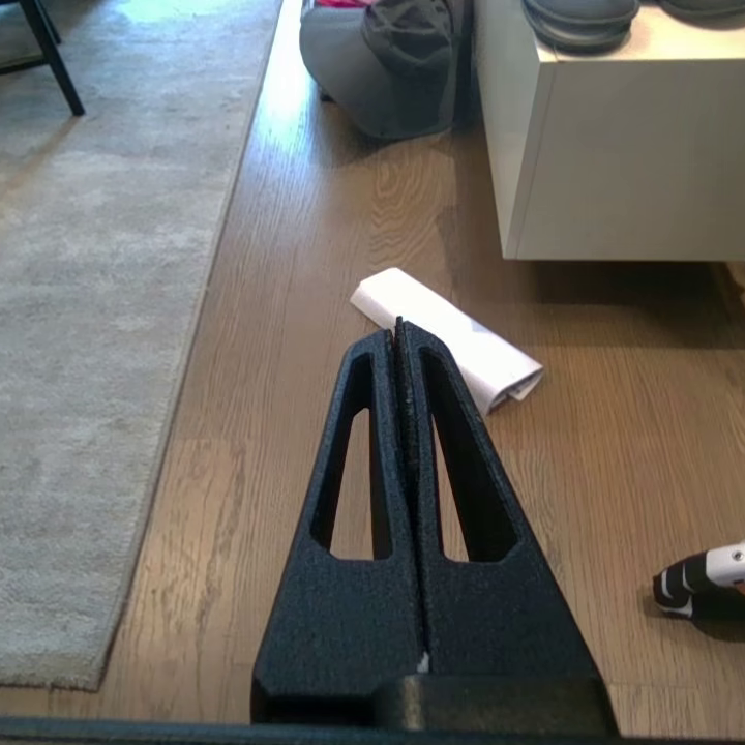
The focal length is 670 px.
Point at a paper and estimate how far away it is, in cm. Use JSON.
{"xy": [501, 374], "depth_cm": 92.9}
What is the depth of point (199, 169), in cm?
132.0
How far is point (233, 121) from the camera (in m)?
1.419
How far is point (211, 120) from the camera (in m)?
1.427
